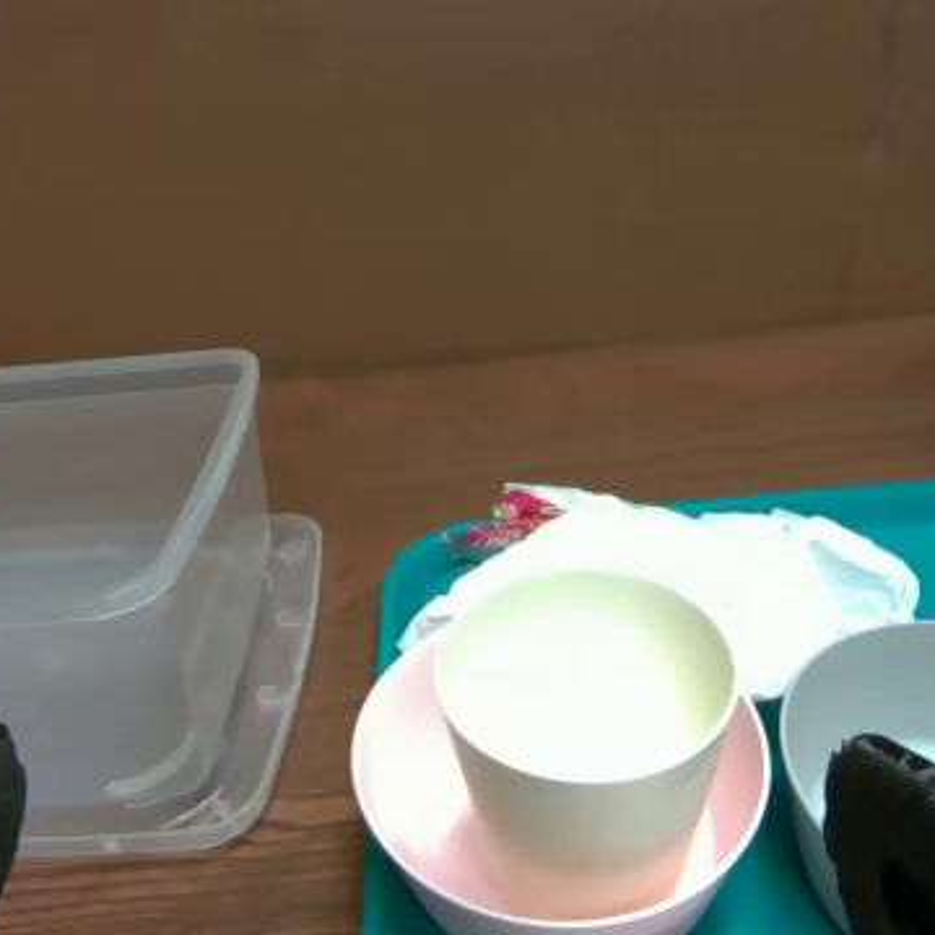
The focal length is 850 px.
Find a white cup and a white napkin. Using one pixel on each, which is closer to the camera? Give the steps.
White cup: at (585, 660), depth ≈ 23.3 cm
White napkin: at (798, 585), depth ≈ 33.4 cm
Comparison: 23.3 < 33.4
Answer: white cup
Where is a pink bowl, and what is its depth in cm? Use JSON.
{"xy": [406, 775], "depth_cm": 24.9}
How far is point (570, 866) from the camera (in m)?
0.202
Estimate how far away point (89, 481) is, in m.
0.418
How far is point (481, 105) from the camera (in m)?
0.530
